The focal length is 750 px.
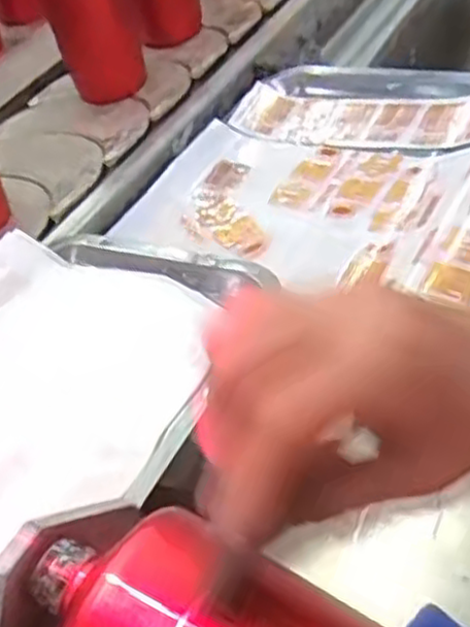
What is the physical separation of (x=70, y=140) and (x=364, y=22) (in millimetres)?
432

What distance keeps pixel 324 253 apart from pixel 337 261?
12 mm

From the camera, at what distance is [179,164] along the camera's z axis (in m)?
0.660

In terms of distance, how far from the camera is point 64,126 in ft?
2.455

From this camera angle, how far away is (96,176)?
2.132 ft

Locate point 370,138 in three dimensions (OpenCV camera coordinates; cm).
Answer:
(11.5, -14.9, 64.1)

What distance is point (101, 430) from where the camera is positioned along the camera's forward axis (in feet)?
1.376

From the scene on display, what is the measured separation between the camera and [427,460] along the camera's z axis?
21.5cm

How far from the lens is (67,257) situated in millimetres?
523

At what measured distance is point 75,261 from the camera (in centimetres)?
51.9

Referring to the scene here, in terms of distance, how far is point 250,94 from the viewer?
0.718m

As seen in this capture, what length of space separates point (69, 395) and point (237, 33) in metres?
0.509

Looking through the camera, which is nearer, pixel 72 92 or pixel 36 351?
pixel 36 351

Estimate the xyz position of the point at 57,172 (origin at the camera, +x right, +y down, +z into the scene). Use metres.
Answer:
(-0.162, -0.128, 0.677)

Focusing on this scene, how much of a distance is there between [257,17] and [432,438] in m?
0.712

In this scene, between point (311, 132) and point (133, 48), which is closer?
point (311, 132)

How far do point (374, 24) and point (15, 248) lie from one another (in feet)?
2.023

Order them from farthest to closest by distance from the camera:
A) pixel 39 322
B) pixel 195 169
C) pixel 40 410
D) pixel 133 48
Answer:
pixel 133 48 > pixel 195 169 > pixel 39 322 > pixel 40 410

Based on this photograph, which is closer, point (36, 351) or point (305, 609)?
point (305, 609)

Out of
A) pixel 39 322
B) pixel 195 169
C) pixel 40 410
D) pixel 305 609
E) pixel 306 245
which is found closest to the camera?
pixel 305 609

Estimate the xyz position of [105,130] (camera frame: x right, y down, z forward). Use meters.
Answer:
(-0.124, -0.175, 0.712)

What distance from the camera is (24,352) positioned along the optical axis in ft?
1.564
